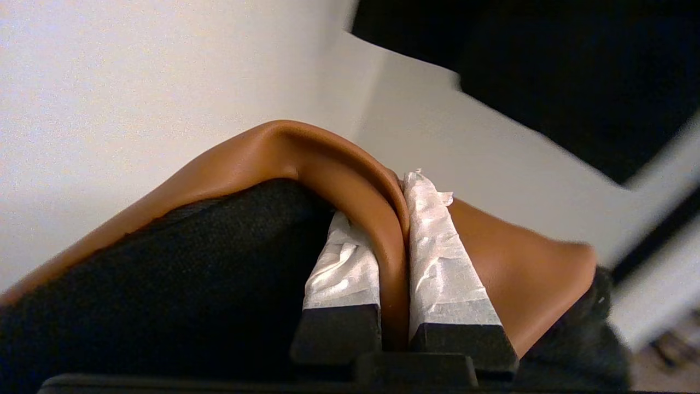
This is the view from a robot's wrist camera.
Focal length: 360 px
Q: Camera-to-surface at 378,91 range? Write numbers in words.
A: seventy-one centimetres
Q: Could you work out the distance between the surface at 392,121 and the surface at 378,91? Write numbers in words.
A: seven centimetres
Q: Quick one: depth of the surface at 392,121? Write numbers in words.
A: seventy-one centimetres
